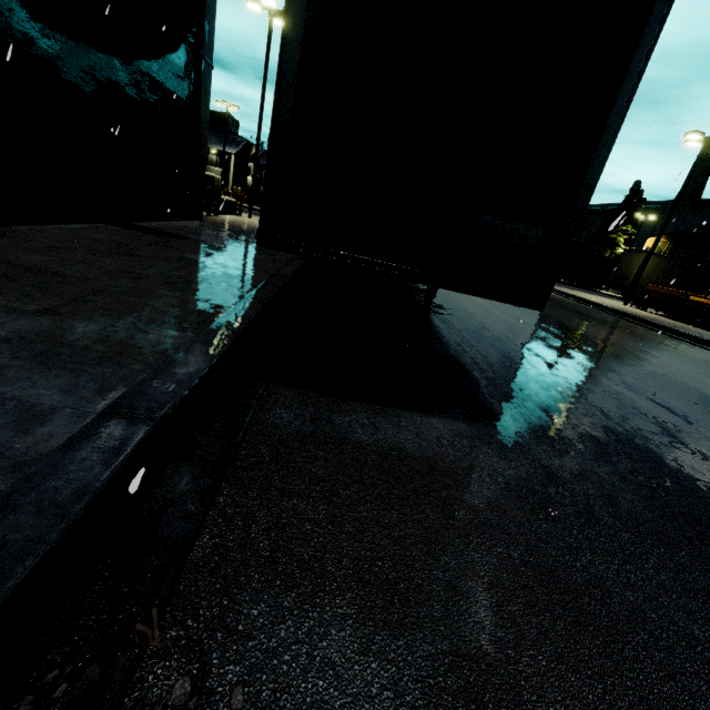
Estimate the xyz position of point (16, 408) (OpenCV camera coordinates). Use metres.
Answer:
(-1.81, 0.29, 1.89)

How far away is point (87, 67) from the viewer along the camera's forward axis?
695 centimetres

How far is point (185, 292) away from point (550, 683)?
4.75 meters

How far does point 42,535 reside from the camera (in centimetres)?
129

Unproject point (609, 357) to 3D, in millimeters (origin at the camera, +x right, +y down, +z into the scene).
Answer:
(5701, 62, 7949)

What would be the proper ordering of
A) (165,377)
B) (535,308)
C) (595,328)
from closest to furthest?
(165,377), (535,308), (595,328)

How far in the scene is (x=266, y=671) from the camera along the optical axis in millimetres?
1302

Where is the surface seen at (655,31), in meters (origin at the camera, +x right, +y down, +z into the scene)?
(2.10, -2.26, 2.48)

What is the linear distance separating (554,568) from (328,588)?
1.34 m

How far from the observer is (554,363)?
21.0 ft

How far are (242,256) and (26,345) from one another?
5.81m

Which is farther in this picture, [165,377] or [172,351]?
[172,351]

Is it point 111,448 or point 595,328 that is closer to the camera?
point 111,448

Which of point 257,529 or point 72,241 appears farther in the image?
point 72,241

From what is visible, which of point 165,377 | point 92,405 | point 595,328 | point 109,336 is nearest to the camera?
point 92,405

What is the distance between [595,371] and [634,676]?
5995 mm

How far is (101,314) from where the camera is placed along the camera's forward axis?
10.8 ft

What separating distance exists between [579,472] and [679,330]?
57.6 ft

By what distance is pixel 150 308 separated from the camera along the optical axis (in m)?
3.69

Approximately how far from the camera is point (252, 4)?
679 inches

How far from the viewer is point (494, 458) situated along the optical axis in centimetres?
299

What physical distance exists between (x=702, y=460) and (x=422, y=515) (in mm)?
3804

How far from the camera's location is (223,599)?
1.50 m
